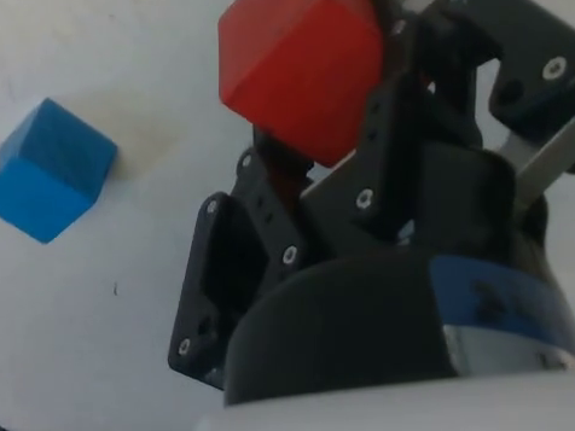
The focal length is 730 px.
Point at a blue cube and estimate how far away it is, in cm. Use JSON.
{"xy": [45, 178], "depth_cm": 37.9}
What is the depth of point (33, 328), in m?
0.556
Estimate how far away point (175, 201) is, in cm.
45.2
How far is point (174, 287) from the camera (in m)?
0.508
